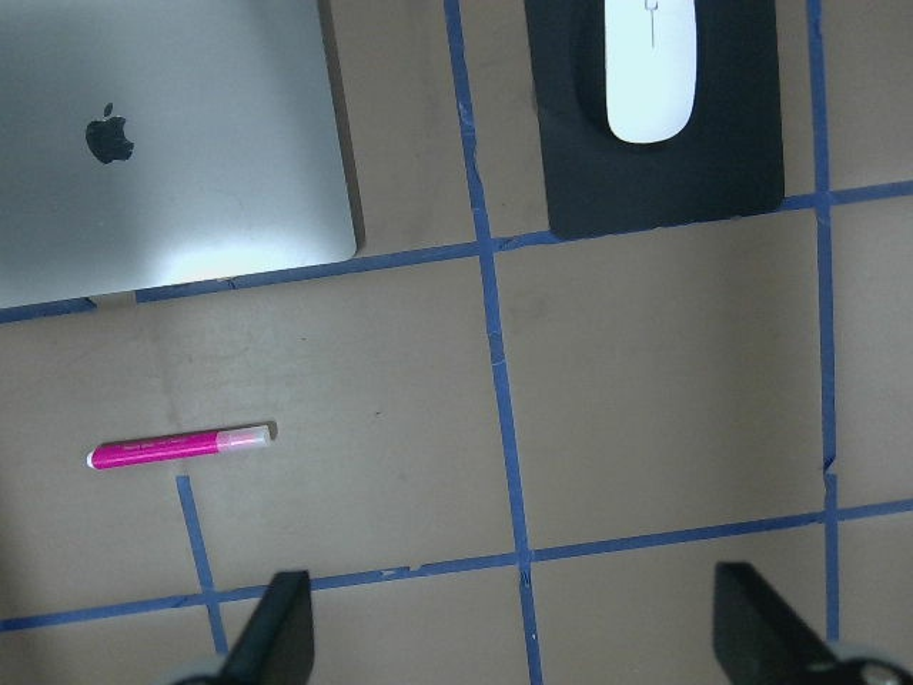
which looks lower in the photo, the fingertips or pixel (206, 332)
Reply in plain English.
In the photo, the fingertips appear lower than pixel (206, 332).
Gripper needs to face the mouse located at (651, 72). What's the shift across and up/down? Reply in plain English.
4.3 inches to the right and 7.8 inches up, then it's aligned.
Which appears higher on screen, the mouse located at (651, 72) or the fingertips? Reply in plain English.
In the image, the mouse located at (651, 72) appears higher than the fingertips.
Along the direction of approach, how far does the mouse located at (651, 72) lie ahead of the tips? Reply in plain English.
11.2 inches in the pointing direction.
